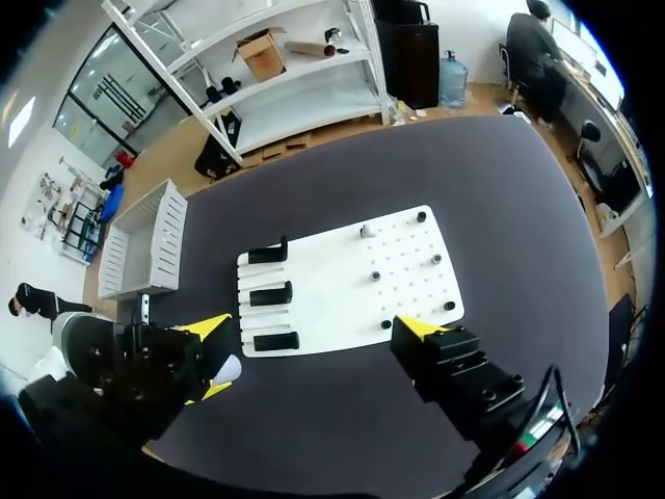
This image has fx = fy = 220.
**Question:** I wonder if point (464, 356) is further away from the camera than point (171, 306). Format: JSON
**Answer:** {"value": false}

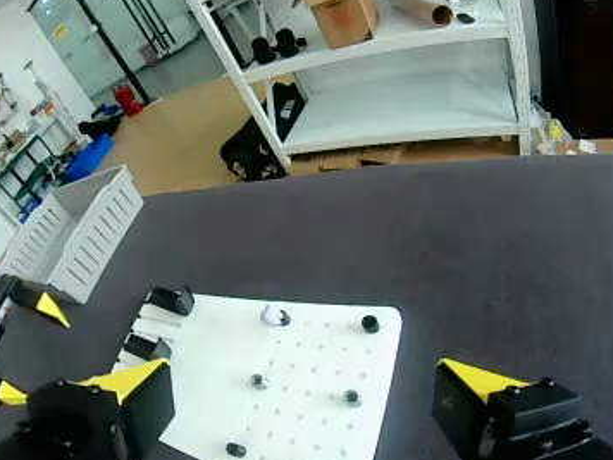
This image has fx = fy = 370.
**Question:** I wonder if point (341, 274) is further away from the camera than point (262, 90). Format: JSON
**Answer:** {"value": false}

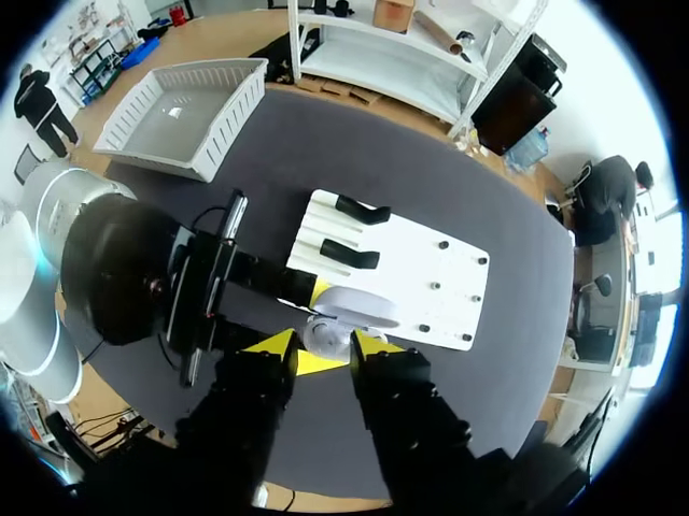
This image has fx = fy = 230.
**Question:** I wonder if point (326, 142) is further away from the camera than point (170, 227). Format: JSON
**Answer:** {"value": true}

